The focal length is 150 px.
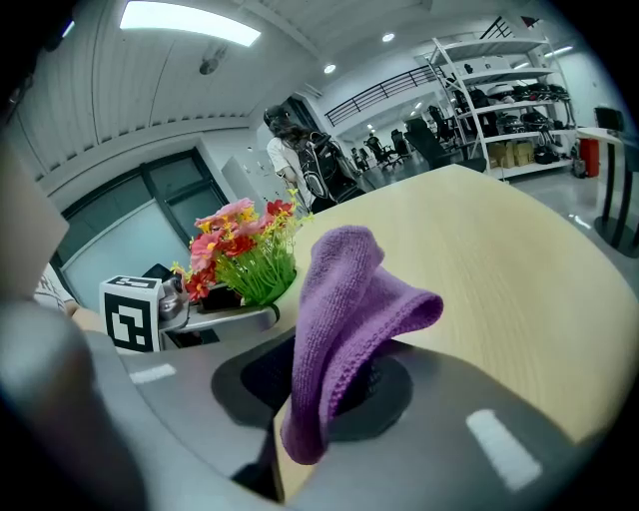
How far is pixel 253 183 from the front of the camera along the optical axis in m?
1.987

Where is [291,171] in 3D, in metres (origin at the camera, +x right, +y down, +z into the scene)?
(-0.170, -0.560, 0.956)

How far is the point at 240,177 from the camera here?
196.7cm

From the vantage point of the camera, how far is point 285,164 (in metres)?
0.927

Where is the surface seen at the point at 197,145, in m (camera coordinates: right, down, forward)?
(-2.055, -1.866, 1.877)

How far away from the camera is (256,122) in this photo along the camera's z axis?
2534mm

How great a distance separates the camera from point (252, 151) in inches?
81.01

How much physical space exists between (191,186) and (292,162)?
7.154ft

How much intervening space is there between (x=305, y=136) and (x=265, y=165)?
1709mm

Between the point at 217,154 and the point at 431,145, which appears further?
the point at 217,154

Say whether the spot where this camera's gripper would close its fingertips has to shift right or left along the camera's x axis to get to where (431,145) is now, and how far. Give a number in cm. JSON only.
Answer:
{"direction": "right", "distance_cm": 128.9}

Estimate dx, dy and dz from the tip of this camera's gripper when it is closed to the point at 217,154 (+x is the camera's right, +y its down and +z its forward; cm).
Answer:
(-164.3, -170.5, 189.2)

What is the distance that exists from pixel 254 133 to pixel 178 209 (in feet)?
7.524

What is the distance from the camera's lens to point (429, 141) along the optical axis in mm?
1220

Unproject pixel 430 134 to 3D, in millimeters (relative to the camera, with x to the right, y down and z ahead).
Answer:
(1330, -1372, 1222)

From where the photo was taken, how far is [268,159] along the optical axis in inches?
90.70

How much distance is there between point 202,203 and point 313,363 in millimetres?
2921

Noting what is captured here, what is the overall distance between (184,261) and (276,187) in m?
1.841

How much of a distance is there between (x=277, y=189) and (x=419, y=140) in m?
2.101

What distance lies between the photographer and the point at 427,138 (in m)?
1.225

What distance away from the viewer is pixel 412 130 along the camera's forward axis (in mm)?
1246
